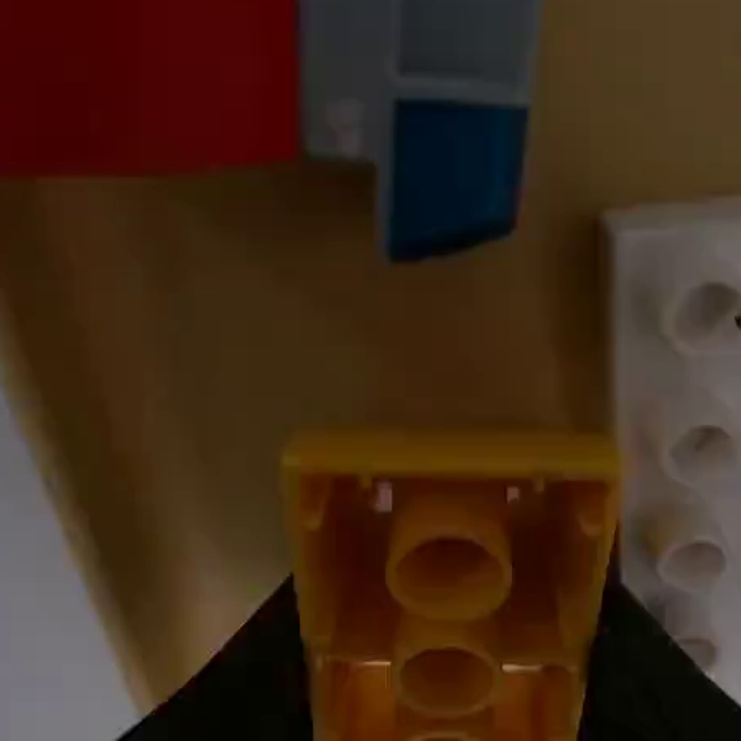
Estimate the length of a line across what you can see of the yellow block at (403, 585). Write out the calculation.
Physical size ≈ 3.2 cm
Edge pixels: (295, 585), (603, 585)
Size in the image = 603 − 295 = 308 px
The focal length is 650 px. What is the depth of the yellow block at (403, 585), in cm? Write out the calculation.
Depth = focal length × physical size / size in the image = 650 × 3.2 / 308 = 6.8 cm
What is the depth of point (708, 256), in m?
0.063
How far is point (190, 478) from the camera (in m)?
0.087
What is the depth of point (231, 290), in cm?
7.5
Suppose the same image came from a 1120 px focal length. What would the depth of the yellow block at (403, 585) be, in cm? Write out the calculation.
Depth = focal length × physical size / size in the image = 1120 × 3.2 / 308 = 11.6 cm
